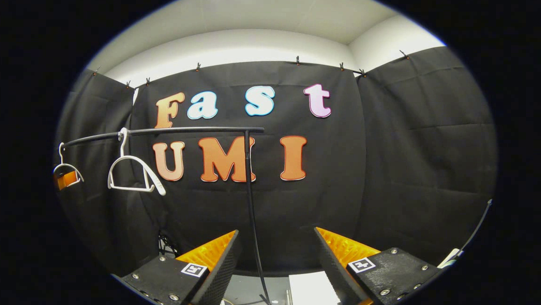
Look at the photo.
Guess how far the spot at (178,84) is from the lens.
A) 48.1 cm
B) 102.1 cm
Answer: B
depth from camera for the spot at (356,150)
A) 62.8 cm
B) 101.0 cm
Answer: B
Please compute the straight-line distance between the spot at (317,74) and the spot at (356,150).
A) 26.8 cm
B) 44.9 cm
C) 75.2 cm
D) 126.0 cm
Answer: C
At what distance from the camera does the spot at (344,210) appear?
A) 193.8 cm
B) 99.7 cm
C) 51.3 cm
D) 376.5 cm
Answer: B
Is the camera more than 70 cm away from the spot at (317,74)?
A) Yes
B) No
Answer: A
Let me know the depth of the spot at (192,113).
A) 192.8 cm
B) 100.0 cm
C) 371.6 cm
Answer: B
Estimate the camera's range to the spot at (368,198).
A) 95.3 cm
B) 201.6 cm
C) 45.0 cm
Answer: A
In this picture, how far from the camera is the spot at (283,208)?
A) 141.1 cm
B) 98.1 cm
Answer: B
